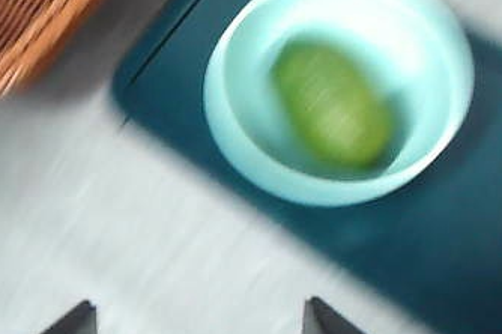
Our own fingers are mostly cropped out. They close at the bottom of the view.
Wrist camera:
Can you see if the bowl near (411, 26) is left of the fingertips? no
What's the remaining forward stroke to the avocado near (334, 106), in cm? 20.8 centimeters
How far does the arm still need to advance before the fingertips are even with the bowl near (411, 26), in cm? 23.8 centimeters
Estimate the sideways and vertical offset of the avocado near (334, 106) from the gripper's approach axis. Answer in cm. right 6.6 centimeters / down 2.2 centimeters
